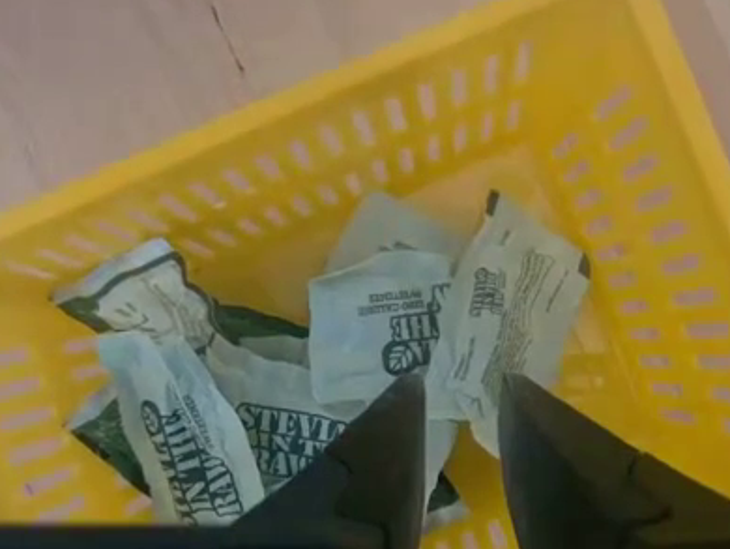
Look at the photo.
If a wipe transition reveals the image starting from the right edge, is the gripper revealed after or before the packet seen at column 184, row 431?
Before
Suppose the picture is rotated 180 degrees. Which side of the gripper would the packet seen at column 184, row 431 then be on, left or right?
Right
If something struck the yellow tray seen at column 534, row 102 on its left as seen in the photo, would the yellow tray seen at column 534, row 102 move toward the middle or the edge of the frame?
The edge
